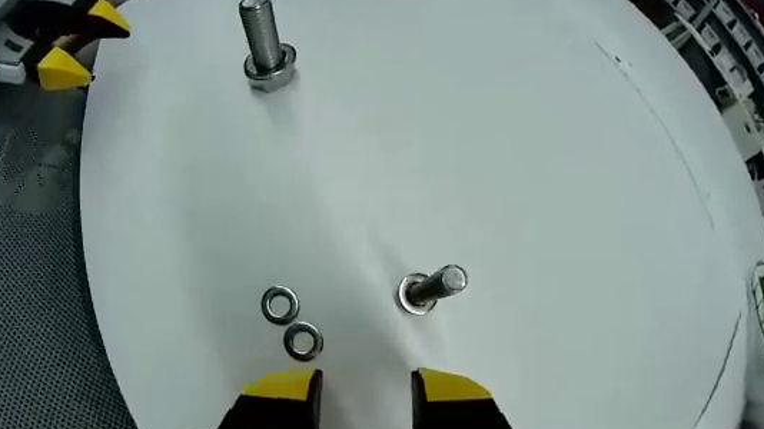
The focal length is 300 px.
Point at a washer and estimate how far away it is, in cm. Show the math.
Location: (279, 319)
Endpoints: (280, 286), (280, 323)
Apparent span = 323 - 286 = 37 px
Real span: about 1.9 cm
Distance = focal length * real span / apparent span = 300 * 1.9 / 37 = 15.4 cm
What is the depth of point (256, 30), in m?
0.14
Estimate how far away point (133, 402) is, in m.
0.13
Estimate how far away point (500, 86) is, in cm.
19.0
